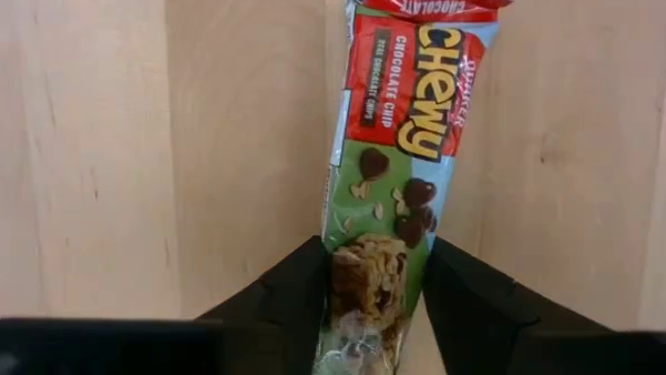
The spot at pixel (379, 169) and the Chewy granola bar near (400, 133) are 0.4 inches apart.
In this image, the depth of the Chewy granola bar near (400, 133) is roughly 3.2 inches.
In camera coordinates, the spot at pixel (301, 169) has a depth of 3.8 inches.
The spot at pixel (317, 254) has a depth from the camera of 3.5 inches.
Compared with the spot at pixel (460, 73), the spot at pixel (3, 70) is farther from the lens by 0.8 inches.
